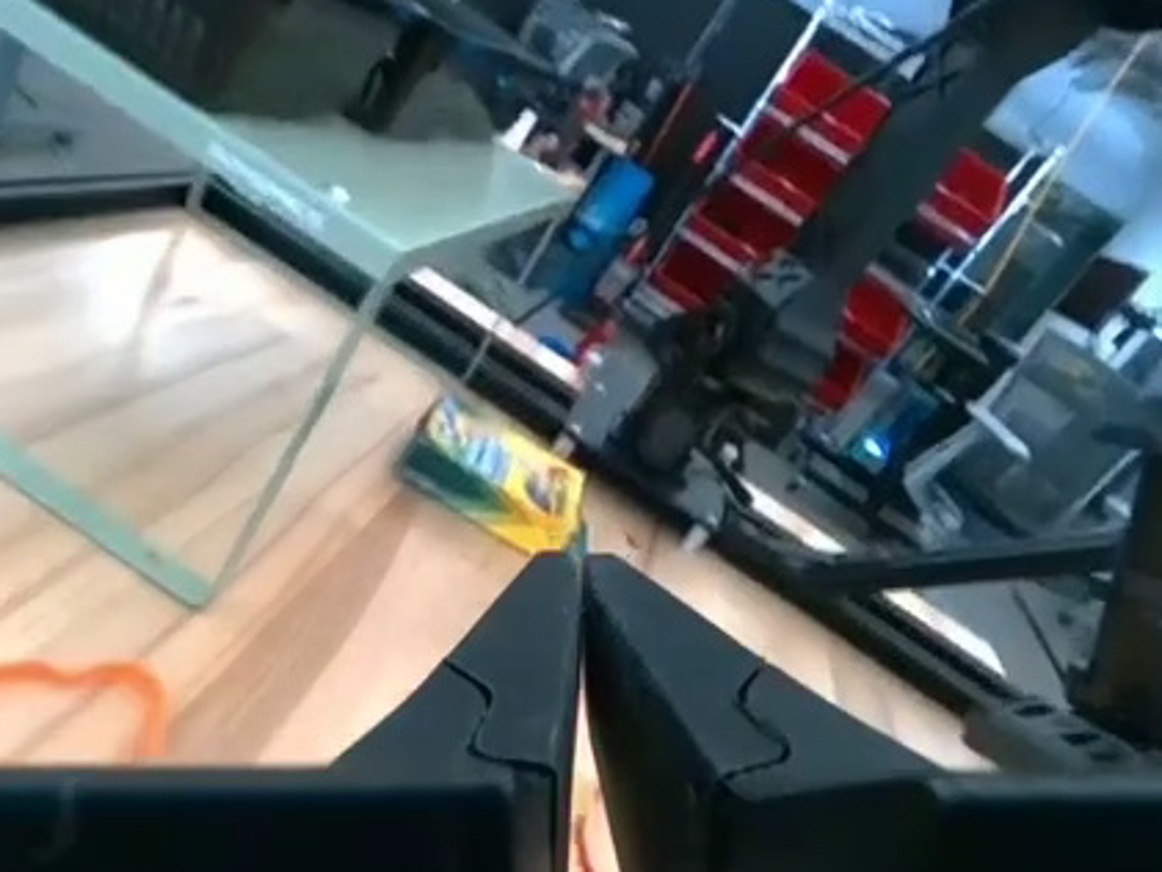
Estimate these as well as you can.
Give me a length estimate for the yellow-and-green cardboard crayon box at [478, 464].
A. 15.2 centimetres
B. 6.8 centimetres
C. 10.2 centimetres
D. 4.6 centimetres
C
